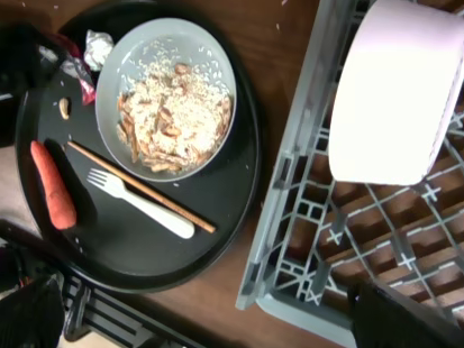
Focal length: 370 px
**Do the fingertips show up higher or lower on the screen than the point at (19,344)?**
higher

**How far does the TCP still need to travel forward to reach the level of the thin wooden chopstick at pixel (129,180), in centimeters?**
34.0 cm

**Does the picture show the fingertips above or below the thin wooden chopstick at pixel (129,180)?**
below

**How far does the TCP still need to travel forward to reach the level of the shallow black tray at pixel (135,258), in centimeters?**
30.3 cm

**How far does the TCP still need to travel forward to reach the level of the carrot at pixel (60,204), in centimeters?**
34.5 cm

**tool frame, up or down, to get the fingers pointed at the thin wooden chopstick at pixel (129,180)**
down

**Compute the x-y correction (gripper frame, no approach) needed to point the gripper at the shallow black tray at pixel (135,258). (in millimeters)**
left: 96 mm, down: 235 mm

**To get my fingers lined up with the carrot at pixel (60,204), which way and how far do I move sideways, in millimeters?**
left: 200 mm

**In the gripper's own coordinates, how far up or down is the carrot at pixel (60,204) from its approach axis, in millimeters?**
down: 180 mm

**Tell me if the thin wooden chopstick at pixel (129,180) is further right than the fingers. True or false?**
false

